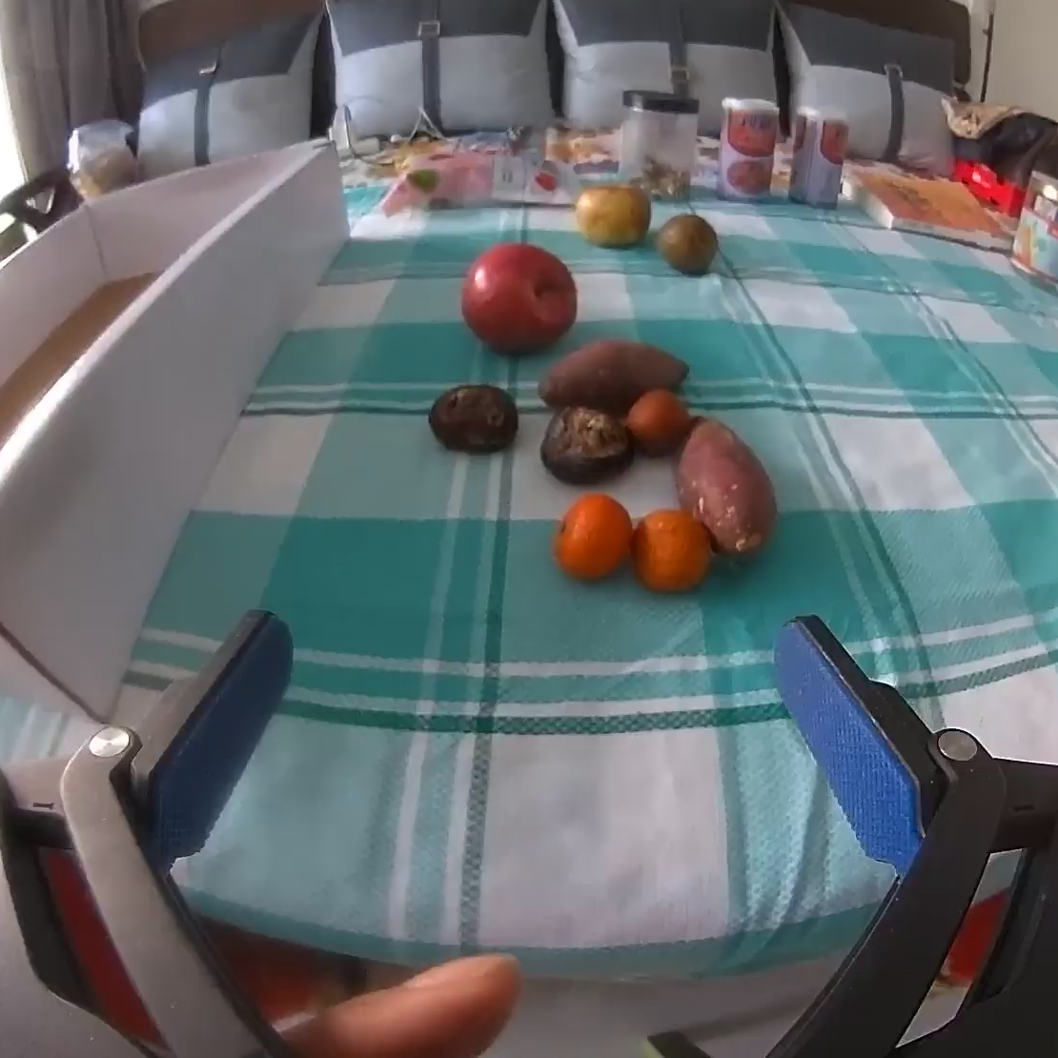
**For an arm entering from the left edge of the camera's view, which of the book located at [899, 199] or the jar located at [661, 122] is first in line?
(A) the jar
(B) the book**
A

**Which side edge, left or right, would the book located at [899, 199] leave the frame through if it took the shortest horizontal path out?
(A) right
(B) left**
A

